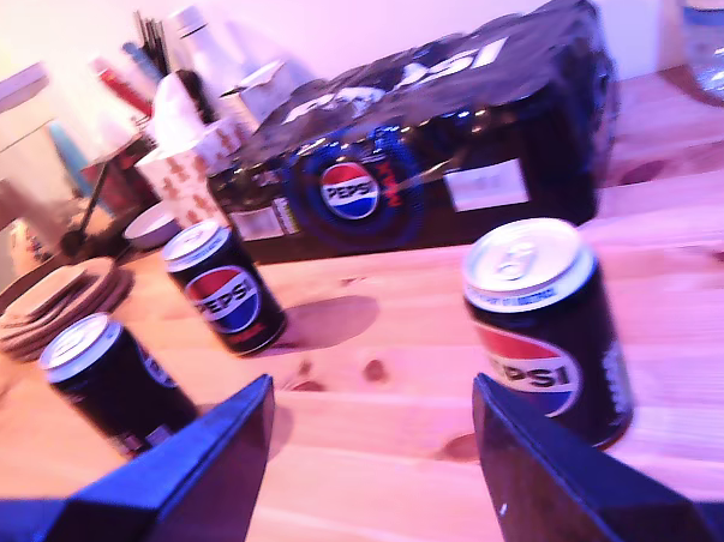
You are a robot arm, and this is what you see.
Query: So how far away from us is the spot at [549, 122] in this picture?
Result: 39.9 centimetres, roughly.
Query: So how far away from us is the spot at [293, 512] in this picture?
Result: 33.5 centimetres, roughly.
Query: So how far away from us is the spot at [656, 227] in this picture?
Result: 40.0 centimetres, roughly.
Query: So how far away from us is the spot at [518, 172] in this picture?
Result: 42.2 centimetres, roughly.
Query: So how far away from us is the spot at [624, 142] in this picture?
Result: 51.0 centimetres, roughly.
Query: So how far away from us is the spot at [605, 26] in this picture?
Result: 59.0 centimetres, roughly.
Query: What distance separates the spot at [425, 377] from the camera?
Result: 37.9 centimetres or so.
